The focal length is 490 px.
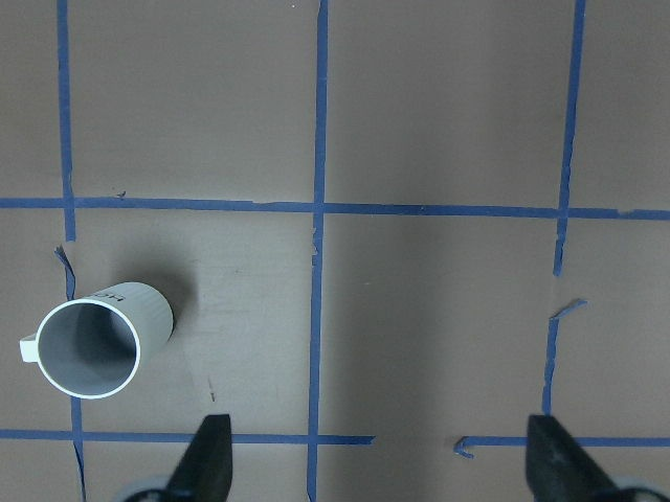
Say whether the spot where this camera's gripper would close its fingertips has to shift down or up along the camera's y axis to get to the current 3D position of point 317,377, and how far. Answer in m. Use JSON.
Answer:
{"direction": "down", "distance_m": 0.068}

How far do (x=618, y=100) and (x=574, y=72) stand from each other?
5.1 centimetres

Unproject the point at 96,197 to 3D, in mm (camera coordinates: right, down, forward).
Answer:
(-231, -54, 466)

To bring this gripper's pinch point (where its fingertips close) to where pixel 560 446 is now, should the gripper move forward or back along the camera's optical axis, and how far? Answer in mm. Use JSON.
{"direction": "back", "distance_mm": 35}

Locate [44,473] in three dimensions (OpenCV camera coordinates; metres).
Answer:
(-0.303, 0.228, 0.498)

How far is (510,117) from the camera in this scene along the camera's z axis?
465mm

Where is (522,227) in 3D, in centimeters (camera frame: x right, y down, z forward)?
(18.2, -2.5, 47.8)

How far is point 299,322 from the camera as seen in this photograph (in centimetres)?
48.4

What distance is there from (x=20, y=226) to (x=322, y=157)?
0.300 metres

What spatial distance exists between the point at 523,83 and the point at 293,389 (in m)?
0.375

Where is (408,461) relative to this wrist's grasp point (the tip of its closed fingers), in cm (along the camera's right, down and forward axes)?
(6.1, 16.0, 34.4)

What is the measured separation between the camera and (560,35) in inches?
17.97

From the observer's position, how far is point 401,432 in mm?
500

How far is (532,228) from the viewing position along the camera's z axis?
478 mm

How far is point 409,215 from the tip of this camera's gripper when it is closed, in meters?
0.332

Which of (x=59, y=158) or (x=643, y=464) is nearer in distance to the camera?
(x=59, y=158)

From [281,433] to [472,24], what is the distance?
442 mm

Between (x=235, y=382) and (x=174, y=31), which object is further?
(x=235, y=382)

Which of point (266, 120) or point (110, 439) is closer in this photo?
point (266, 120)

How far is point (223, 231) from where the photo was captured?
18.59 inches

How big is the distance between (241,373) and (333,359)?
0.309ft

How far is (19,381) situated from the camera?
1.599 ft

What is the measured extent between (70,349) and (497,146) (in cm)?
43.2

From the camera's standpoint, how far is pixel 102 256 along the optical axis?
1.554 ft

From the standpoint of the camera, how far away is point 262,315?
1.584 ft
